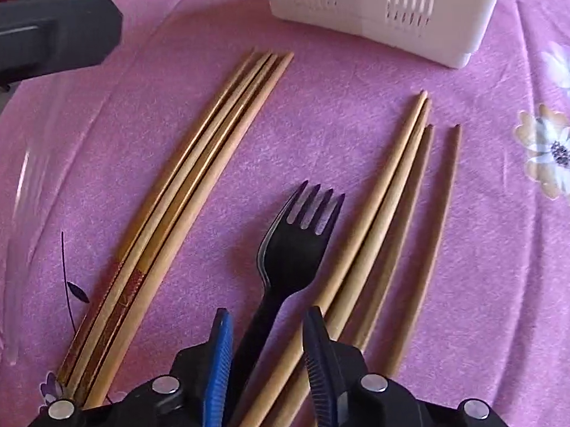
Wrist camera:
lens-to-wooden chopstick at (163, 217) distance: 16.7 centimeters
